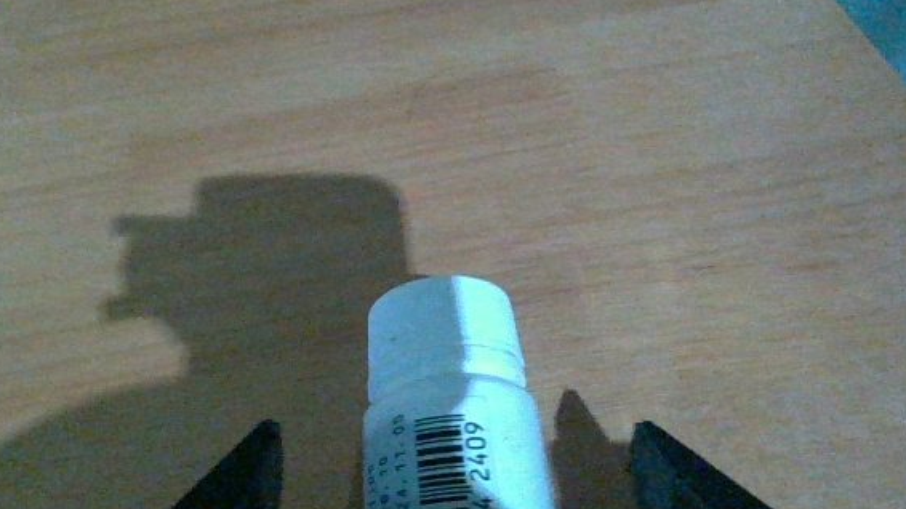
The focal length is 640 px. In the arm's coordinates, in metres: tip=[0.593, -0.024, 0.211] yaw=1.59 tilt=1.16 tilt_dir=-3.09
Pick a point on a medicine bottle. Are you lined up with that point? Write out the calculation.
Medicine bottle: at (465, 471)
Where the gripper would land, going straight down: (450, 445)
Gap right in the image ≈ 0.002 m
Gap up in the image ≈ -0.006 m
Image right, in the arm's axes = (cos(yaw), sin(yaw)) = (cos(1.59), sin(1.59)) = (-0.019, 1.000)
Image up, in the arm's axes = (-sin(yaw), cos(yaw)) = (-1.000, -0.019)
Move = gap right × image right + gap up × image up = 0.002 × (-0.019, 1.000) + (-0.006) × (-1.000, -0.019) = (0.006, 0.002) m
New position = tip + move = (0.593, -0.024) + (0.006, 0.002) = (0.599, -0.022) m
Distance to move = √(0.006² + 0.002²) = 0.006 m
Lined up (within 0.02 m)? 0.006 < 0.02, so yes
